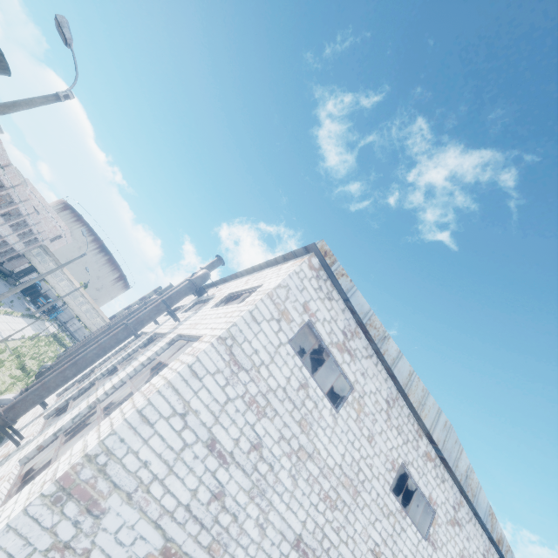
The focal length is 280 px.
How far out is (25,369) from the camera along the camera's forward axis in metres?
20.3

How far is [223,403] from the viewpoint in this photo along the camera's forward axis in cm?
671

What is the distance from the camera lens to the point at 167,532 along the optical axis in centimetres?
570

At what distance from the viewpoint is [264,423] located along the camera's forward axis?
7223 mm

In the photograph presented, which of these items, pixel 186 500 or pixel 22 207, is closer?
pixel 186 500

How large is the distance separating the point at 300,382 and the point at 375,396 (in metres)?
3.34

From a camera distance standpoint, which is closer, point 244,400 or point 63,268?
point 244,400

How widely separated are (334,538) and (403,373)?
17.7ft

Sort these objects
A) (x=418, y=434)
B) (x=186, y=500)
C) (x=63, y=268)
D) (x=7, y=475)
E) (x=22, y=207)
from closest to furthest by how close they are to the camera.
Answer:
(x=186, y=500) < (x=7, y=475) < (x=418, y=434) < (x=22, y=207) < (x=63, y=268)

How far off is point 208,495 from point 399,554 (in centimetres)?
755

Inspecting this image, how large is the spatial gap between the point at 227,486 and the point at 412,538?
779cm

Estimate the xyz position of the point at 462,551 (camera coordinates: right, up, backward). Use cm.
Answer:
(728, -1080, -1106)

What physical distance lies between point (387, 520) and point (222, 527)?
19.7ft

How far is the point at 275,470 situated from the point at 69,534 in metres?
4.28

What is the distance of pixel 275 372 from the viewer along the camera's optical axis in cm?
762

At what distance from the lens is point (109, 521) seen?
5219 millimetres

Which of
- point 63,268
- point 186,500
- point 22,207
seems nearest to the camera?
point 186,500

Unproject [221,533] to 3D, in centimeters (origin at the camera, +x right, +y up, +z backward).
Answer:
(-128, -571, -627)

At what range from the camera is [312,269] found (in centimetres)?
889

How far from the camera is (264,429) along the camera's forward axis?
7.20 m

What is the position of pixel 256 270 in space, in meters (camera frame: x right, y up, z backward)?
(-0.96, 0.36, -12.09)

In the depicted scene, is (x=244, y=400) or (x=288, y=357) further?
(x=288, y=357)

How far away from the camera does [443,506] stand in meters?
10.8
